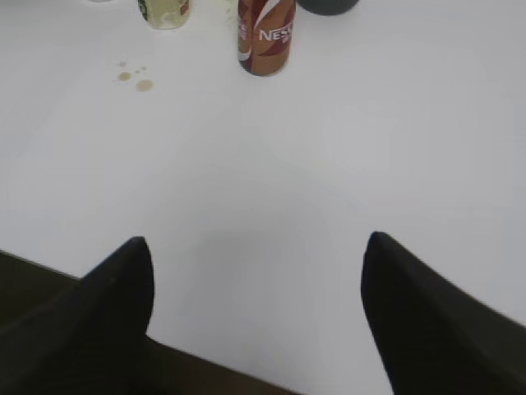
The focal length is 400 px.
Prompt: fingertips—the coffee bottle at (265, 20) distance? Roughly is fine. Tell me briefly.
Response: roughly 31 cm

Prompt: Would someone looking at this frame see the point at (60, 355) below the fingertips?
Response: yes

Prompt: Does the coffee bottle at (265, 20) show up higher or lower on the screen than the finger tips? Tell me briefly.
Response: In the picture, the coffee bottle at (265, 20) appears higher than the finger tips.

